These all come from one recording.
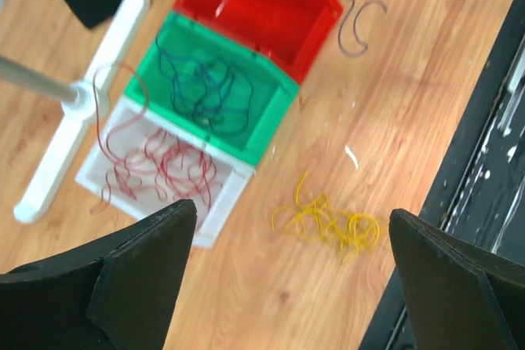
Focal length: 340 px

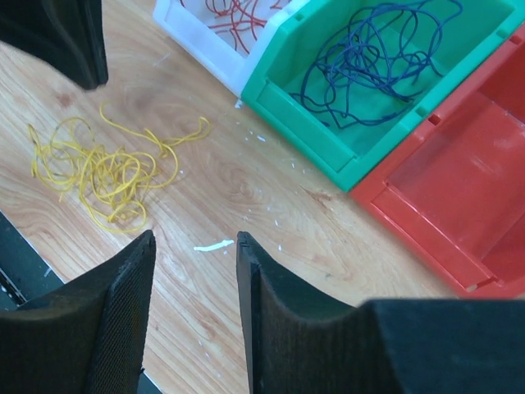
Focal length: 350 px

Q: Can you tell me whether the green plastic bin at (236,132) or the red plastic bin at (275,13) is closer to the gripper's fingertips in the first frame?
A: The green plastic bin.
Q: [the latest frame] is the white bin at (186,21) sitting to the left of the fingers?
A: Yes.
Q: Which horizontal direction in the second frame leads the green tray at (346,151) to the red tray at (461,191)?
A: Right.
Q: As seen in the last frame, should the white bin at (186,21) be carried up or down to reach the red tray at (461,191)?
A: Down.
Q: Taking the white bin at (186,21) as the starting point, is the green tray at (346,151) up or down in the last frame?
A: Down.
